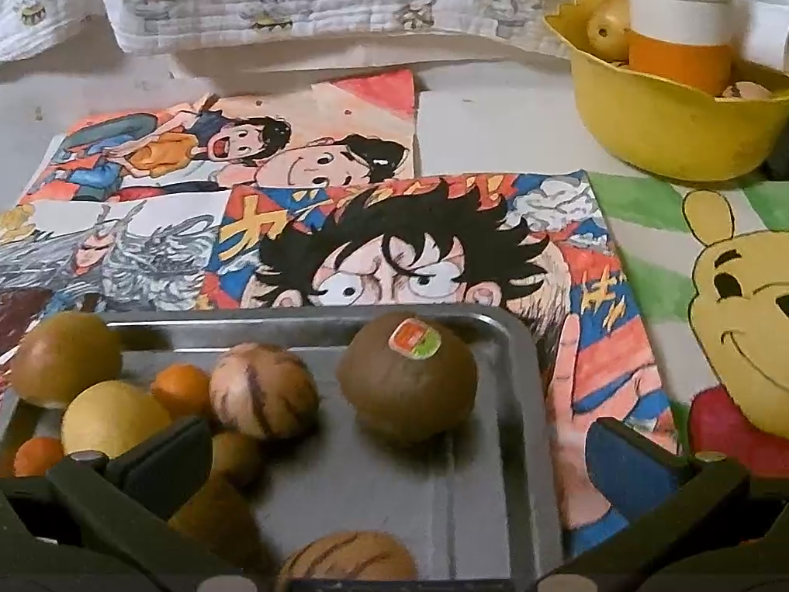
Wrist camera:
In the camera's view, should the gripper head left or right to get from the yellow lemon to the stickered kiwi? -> right
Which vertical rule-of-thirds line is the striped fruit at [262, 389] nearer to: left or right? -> left
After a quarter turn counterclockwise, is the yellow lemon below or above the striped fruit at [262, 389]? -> below
